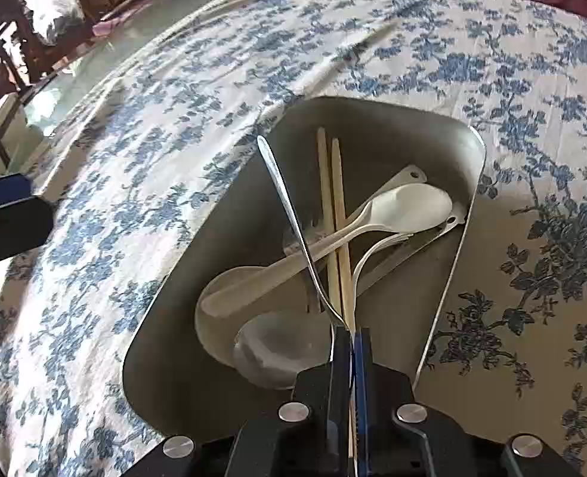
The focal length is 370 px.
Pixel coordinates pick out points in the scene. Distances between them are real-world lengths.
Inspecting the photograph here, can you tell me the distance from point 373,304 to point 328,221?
2.02 inches

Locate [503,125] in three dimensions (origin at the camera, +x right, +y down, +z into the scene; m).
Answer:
(0.165, -0.093, 0.250)

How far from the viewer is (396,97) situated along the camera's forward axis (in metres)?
0.29

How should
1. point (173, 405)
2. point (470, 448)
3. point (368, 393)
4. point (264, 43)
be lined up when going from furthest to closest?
1. point (264, 43)
2. point (173, 405)
3. point (368, 393)
4. point (470, 448)

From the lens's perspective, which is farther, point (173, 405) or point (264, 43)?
point (264, 43)

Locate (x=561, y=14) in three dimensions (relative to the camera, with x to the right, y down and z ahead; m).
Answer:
(0.376, -0.343, 0.358)

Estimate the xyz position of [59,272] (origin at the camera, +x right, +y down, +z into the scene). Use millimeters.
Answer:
(-206, 27, 274)

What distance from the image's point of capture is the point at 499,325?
0.17 metres

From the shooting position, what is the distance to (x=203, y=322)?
0.17 m

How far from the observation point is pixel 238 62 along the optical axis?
390mm

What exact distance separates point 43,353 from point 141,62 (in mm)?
431

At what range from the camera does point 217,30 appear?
0.48 m

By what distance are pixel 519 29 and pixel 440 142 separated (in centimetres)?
30.8

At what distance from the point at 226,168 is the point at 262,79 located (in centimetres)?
12.9

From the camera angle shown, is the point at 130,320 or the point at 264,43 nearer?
the point at 130,320

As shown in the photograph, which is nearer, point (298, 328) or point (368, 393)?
point (368, 393)

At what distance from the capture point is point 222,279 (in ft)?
0.62

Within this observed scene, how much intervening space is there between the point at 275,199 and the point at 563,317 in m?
0.18

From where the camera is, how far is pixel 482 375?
15.9cm

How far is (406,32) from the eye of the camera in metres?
0.36

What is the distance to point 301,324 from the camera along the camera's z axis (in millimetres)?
176

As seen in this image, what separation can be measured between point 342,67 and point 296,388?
1.065 ft

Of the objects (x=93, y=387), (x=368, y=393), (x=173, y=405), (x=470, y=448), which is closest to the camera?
(x=470, y=448)
